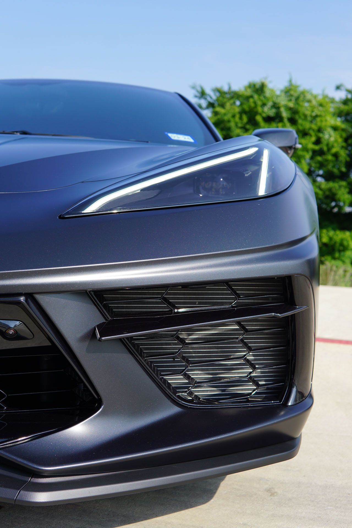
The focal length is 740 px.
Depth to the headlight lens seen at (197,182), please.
~181.8 centimetres
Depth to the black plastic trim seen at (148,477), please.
~165.2 centimetres
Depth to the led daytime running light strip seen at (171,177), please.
~183.5 centimetres
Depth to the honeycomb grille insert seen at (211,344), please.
~169.9 centimetres
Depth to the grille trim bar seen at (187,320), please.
~163.3 centimetres
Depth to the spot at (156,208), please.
~168.8 centimetres
